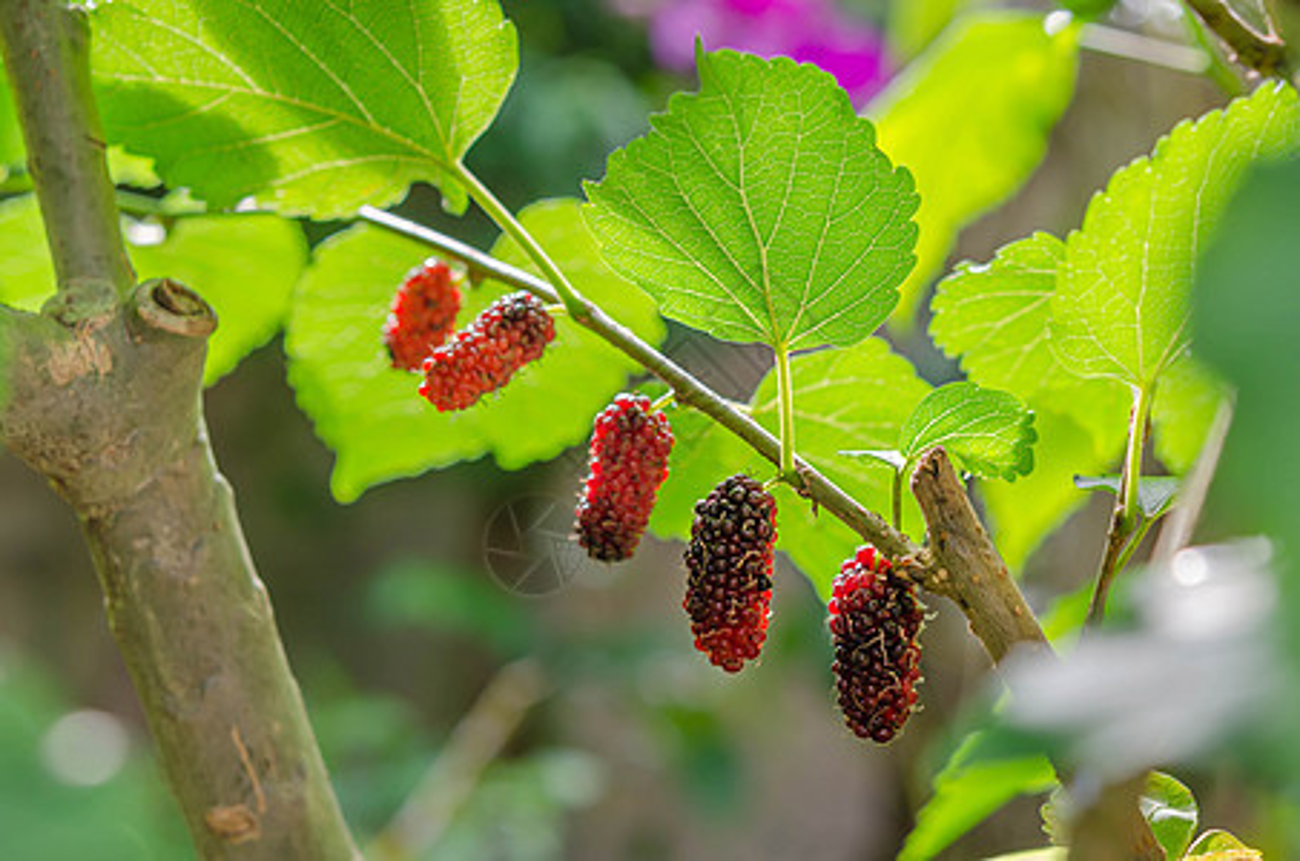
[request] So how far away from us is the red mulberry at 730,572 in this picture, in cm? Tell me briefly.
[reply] The estimated depth of the red mulberry at 730,572 from the camera is 24.4cm.
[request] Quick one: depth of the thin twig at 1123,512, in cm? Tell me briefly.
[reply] In camera coordinates, the thin twig at 1123,512 has a depth of 25.3cm.
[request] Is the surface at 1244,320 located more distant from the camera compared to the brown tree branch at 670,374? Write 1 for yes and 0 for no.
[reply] 0
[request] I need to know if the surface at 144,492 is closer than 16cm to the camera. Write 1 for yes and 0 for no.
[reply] 0
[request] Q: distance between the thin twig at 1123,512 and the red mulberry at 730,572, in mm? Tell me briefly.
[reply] The thin twig at 1123,512 and the red mulberry at 730,572 sit about 52mm from each other.
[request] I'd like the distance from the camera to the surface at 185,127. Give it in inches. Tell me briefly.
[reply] The distance between the lens and the surface at 185,127 is 11.1in.
